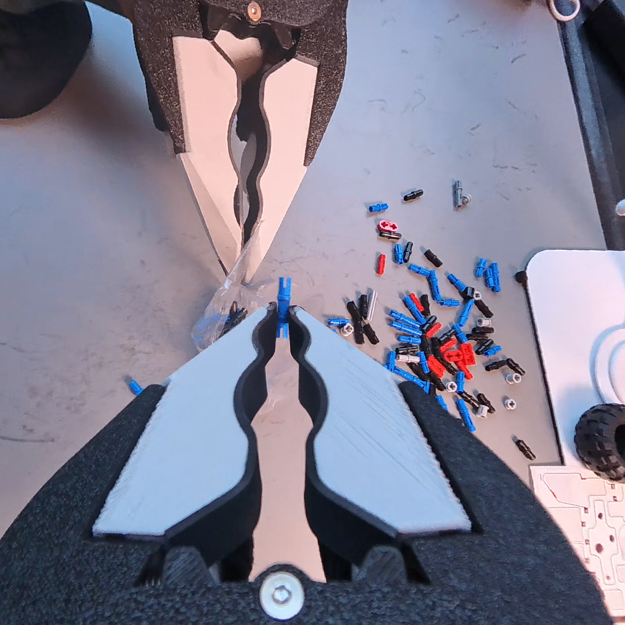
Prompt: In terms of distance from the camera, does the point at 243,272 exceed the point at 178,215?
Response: no

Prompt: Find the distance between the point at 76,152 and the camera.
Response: 0.259 meters.

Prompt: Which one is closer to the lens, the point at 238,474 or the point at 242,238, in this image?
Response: The point at 238,474 is nearer.

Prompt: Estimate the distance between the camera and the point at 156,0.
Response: About 0.153 meters.

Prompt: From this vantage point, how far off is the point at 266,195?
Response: It's about 0.188 meters away.

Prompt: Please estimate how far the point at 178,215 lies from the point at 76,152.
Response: Around 0.078 meters, point to point.

